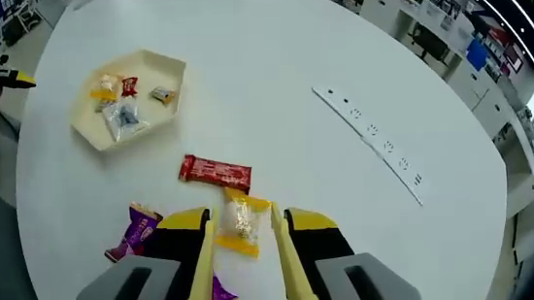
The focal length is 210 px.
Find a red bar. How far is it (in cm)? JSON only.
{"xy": [216, 170], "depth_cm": 23.1}
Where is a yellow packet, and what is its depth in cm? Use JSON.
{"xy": [239, 225], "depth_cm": 19.5}
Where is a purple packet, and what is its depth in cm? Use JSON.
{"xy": [136, 232], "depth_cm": 16.5}
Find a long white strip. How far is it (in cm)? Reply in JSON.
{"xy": [373, 137], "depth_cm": 29.9}
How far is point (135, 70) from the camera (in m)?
0.345
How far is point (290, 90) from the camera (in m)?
0.350
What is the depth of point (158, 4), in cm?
59.8
